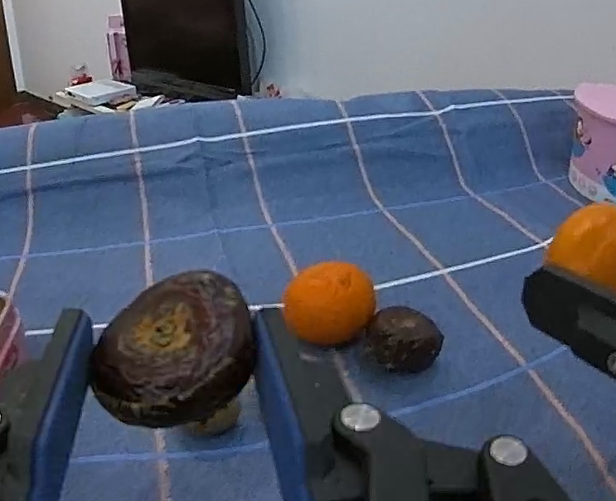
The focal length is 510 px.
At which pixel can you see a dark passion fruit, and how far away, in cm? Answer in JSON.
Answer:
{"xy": [173, 362], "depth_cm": 10.6}

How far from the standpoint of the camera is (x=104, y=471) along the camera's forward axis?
0.180 meters

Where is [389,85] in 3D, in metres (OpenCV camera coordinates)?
(0.249, -0.458, 1.394)

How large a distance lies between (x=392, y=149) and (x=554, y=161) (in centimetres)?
18.0

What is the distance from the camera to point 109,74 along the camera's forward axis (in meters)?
2.534

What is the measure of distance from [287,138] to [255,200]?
6.2cm

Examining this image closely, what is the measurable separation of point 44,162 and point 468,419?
35.3cm

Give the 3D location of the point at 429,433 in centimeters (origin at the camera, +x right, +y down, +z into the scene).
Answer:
(5.6, 7.9, 20.9)

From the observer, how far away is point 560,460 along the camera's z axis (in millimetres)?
189

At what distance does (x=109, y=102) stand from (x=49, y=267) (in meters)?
1.817

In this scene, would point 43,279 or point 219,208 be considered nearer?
point 43,279

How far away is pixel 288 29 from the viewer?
1559 millimetres

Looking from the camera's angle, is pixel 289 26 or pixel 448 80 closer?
pixel 448 80

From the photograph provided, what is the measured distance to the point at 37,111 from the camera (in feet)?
11.444

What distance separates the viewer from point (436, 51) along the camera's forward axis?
1242 millimetres

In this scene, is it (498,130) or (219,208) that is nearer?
(219,208)

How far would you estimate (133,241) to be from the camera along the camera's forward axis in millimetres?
338

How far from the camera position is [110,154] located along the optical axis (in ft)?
1.228
